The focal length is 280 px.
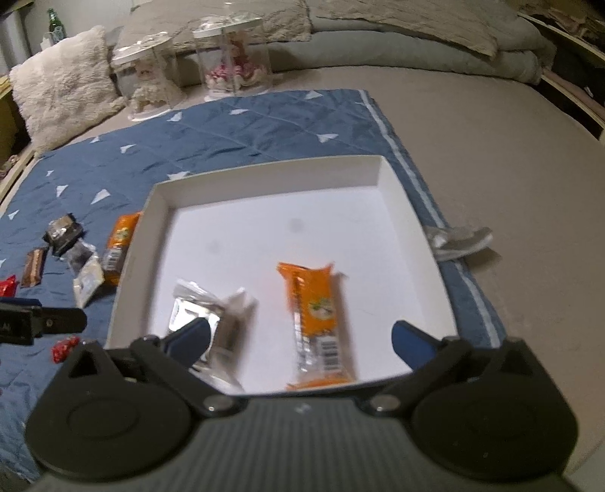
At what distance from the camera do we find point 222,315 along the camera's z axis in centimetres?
24.7

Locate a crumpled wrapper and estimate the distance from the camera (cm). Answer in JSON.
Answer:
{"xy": [461, 242], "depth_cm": 29.9}

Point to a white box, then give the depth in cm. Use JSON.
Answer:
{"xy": [265, 176], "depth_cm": 36.2}

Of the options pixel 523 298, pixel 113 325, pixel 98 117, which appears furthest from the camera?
pixel 98 117

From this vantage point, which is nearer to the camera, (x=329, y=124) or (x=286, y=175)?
(x=286, y=175)

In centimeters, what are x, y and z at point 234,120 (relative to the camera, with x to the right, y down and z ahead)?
(-14.3, -28.4, 51.8)

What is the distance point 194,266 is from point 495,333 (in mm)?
352

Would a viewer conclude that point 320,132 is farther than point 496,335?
Yes

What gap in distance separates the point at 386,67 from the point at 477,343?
36.28 inches

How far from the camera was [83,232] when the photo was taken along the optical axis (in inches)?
14.85

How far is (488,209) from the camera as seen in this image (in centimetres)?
37.1

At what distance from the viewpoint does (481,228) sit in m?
0.30

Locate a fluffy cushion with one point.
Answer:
(61, 98)

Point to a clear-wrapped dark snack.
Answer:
(200, 307)

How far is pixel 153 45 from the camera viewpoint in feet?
1.67

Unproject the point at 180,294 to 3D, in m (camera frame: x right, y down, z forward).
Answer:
(-0.123, 0.037, 0.262)

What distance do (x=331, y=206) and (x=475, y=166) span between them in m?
0.31

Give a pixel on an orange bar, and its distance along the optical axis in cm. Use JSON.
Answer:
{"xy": [318, 307], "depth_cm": 24.9}

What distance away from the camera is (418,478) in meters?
0.03

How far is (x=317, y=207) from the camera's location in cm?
36.6

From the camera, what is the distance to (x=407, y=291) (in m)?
0.29

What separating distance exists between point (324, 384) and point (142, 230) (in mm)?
277
